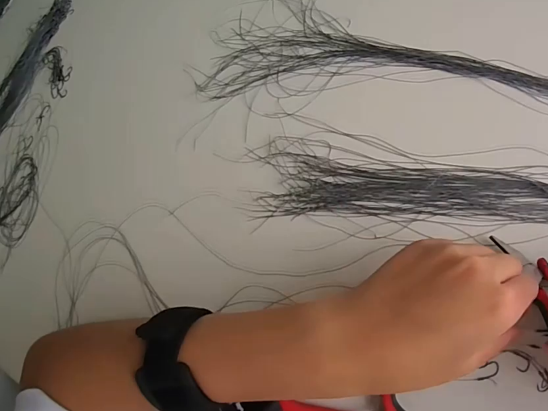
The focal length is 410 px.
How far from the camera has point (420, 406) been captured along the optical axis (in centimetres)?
21.7

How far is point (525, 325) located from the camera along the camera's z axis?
20.8cm

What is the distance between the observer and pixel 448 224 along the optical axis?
0.236 metres

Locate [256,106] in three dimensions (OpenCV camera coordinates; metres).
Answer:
(-0.016, -0.071, 0.294)

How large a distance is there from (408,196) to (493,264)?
90mm

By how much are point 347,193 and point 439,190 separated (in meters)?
0.059

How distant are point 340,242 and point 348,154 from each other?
0.192 feet

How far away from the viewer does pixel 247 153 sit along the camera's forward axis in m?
0.287

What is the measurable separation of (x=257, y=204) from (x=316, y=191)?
0.139 feet

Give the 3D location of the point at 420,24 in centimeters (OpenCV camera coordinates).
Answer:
(10.4, -14.0, 27.3)

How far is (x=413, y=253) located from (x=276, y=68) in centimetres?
18.1

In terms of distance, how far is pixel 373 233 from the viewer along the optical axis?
250mm

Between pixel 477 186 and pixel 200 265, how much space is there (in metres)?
0.194

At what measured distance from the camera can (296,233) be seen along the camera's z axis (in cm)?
26.3

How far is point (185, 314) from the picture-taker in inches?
8.28

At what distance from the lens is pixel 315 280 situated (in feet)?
0.832

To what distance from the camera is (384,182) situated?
0.253m

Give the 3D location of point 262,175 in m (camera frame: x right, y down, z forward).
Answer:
(-0.008, -0.020, 0.278)
